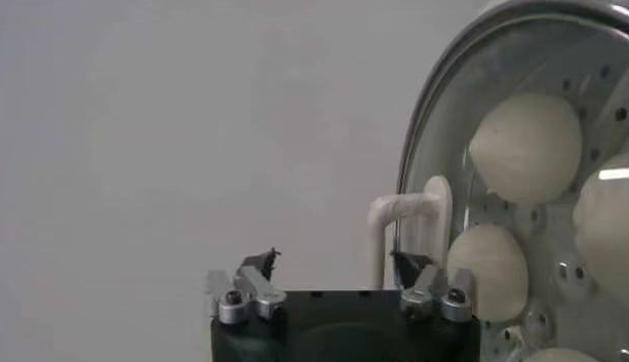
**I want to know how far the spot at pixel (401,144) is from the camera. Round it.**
About 52 cm

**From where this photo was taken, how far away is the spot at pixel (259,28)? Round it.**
About 53 cm

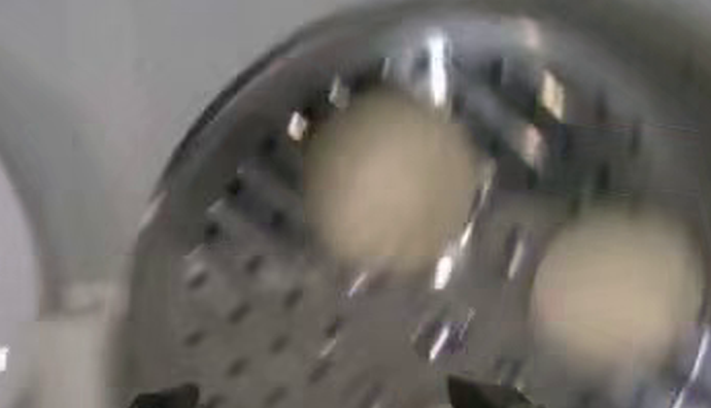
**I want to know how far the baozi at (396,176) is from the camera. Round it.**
About 28 cm

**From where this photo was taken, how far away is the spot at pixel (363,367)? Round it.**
About 32 cm

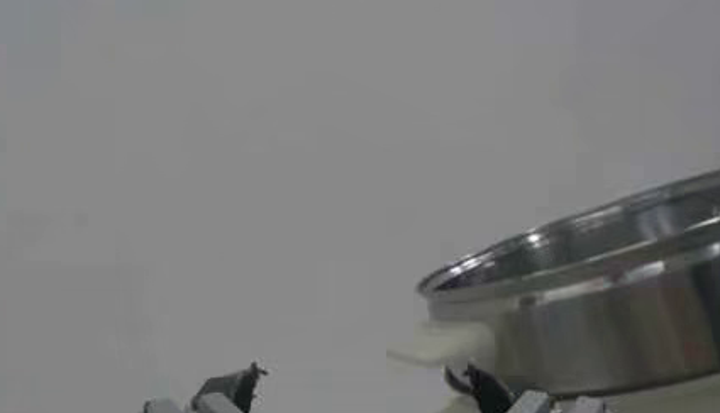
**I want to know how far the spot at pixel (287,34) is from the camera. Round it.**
About 69 cm

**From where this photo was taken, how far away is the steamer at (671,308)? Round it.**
About 27 cm

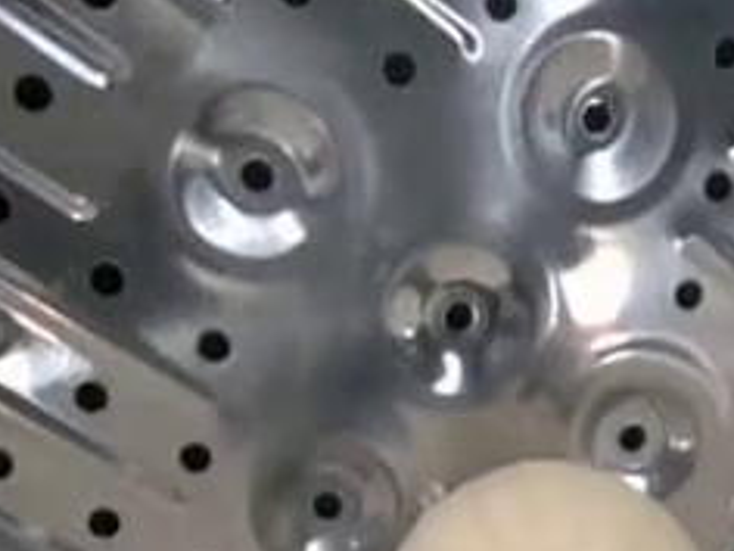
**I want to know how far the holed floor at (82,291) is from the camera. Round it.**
About 22 cm

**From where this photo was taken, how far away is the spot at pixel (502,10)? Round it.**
About 22 cm

